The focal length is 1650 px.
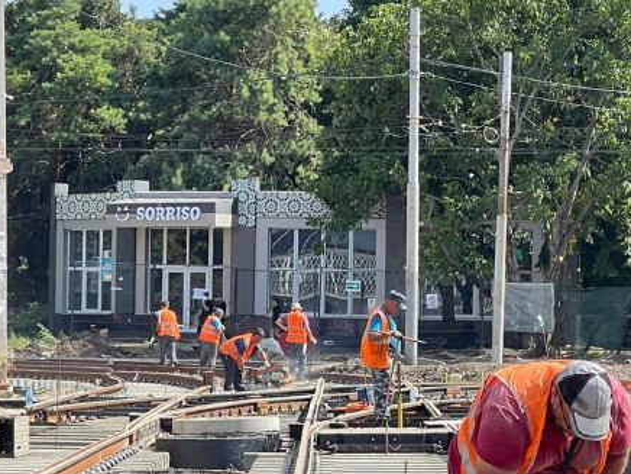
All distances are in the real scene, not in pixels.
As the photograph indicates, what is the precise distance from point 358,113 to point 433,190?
3163mm

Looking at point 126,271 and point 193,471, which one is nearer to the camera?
point 193,471

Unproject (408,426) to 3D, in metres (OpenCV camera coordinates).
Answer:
(1.17, 2.38, 20.70)

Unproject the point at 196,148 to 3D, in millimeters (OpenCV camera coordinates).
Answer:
(-4729, -3492, 65818)

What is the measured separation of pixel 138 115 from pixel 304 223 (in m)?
15.3

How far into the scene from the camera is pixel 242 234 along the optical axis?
187 ft

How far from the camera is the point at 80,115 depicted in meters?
69.4

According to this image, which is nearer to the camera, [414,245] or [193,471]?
[193,471]

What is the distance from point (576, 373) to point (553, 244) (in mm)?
41129

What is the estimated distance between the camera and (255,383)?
33.0 meters

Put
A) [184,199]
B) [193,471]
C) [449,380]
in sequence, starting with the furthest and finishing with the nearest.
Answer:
[184,199] > [449,380] > [193,471]

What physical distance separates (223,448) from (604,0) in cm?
3134

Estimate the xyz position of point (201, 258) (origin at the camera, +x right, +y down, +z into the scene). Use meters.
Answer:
(-4.00, 0.77, 58.34)

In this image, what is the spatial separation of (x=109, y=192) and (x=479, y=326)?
18.3m

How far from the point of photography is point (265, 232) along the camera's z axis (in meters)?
56.6

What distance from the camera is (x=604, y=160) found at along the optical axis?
45900 mm

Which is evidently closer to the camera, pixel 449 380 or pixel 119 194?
pixel 449 380

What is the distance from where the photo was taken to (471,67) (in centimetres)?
4576

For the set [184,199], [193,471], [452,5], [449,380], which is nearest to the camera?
[193,471]

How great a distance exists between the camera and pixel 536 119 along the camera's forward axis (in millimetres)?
46154

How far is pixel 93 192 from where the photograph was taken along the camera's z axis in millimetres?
70425

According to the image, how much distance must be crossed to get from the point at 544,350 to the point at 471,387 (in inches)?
696

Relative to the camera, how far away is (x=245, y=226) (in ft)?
186
